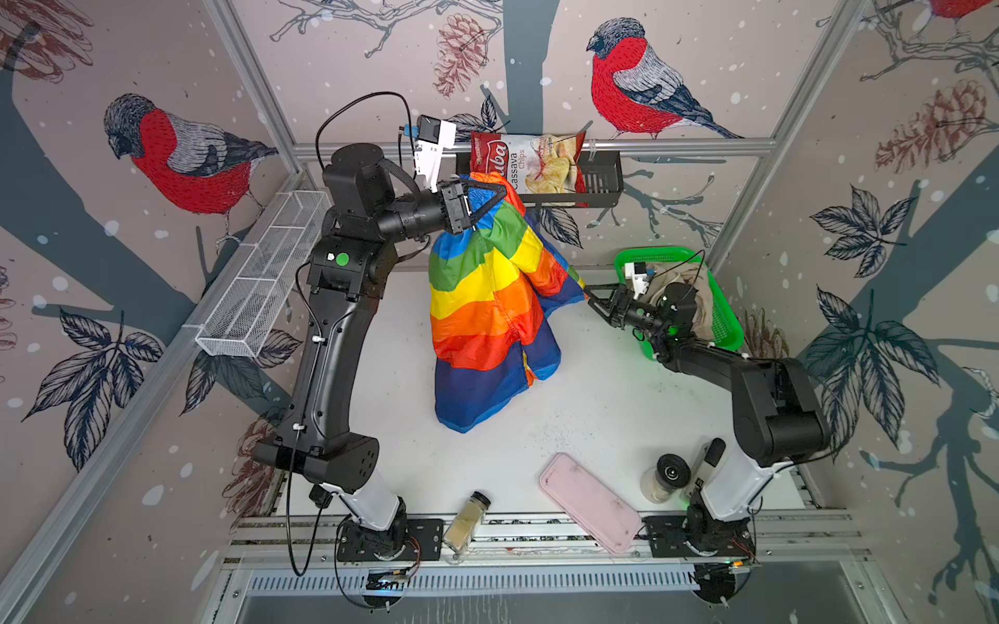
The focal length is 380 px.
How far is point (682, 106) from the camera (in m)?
0.92
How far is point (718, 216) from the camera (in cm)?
114.3
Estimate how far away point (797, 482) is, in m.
0.83
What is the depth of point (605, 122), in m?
0.95
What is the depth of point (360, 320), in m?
0.44
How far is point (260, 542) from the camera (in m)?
0.76
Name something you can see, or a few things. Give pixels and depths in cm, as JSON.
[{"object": "spice jar black lid", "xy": [459, 535], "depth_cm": 72.3}, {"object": "white wire mesh shelf", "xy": [240, 323], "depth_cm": 71.2}, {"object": "pink rectangular case", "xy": [615, 528], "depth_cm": 73.5}]
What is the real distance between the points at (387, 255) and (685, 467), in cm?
66.5
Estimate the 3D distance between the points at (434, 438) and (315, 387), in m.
0.52
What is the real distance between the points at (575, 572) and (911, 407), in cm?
65.7
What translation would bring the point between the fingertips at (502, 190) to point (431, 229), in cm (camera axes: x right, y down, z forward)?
-9.5, 6.5, -4.3
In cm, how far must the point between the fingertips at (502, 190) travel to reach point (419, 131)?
13.7
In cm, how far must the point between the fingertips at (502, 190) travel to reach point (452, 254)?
13.8
